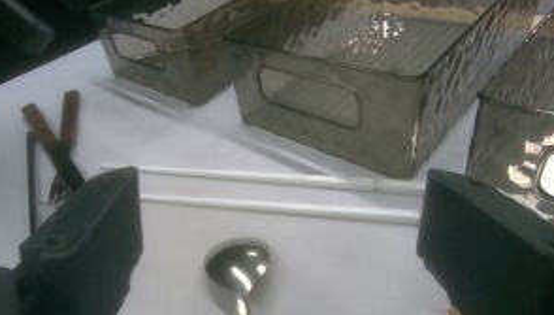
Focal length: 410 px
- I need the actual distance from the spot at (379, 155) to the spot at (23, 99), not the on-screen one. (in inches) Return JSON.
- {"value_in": 15.5}
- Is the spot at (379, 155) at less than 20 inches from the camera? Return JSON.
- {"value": true}
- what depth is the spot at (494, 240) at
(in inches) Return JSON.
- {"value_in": 3.2}
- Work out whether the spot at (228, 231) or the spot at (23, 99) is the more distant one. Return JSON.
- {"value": "spot at (23, 99)"}
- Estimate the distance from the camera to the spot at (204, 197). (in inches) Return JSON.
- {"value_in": 11.2}
